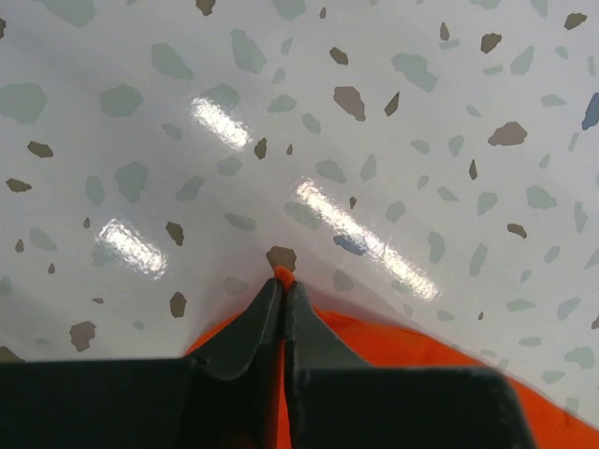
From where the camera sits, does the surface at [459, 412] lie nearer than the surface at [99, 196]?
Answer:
yep
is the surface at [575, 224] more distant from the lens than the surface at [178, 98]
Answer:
yep
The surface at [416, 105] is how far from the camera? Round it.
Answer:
0.19 meters
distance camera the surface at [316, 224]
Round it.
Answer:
0.19 meters
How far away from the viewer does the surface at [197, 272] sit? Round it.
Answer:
0.19 meters
